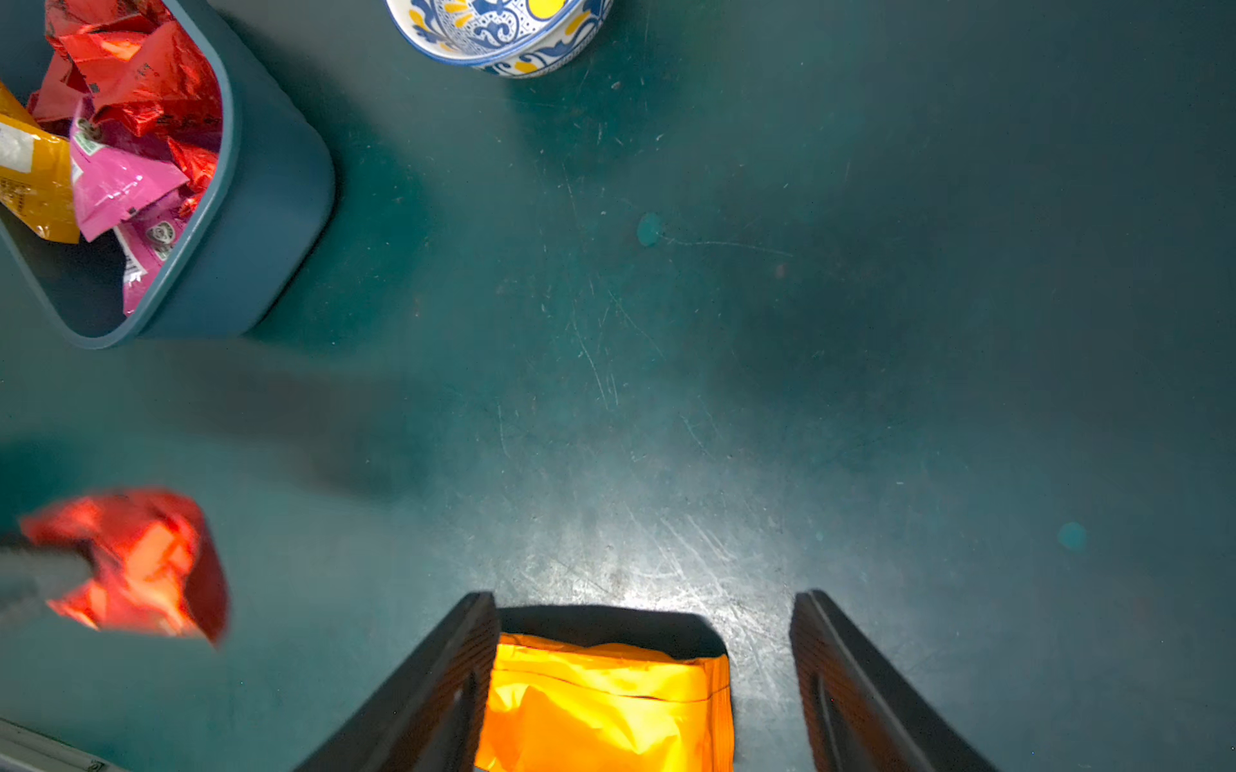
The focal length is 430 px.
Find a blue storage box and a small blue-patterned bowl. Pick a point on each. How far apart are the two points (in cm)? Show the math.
Blue storage box: pixel (255, 226), depth ~ 23.4 cm
Small blue-patterned bowl: pixel (496, 25), depth ~ 22.6 cm
Gap across the image ~ 16.3 cm
Depth gap = 23.4 - 22.6 = 0.8 cm
Straight-line distance = sqrt(gap across the image**2 + depth gap**2) = sqrt(16.3**2 + 0.8**2) = 16.3 cm
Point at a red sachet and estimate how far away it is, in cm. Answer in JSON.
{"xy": [161, 98], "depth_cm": 22.7}
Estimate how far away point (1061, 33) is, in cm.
17.9
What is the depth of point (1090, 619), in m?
0.167
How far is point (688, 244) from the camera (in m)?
0.215
